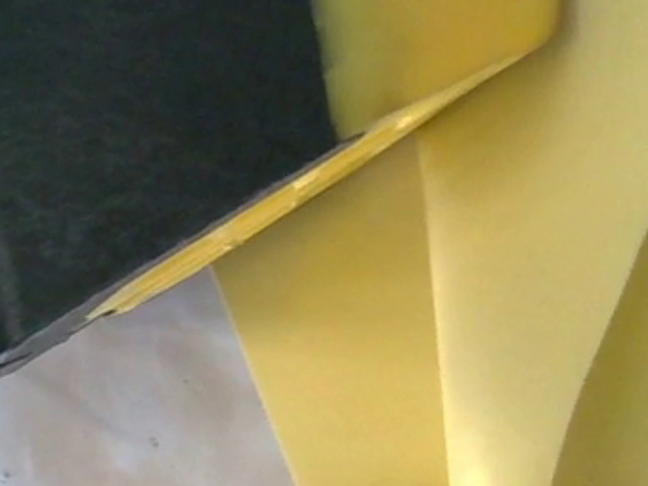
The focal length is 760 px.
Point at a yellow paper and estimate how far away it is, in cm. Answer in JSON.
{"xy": [549, 169], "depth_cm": 9.0}
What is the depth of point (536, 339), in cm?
9.4
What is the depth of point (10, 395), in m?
0.198
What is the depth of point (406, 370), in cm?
10.9
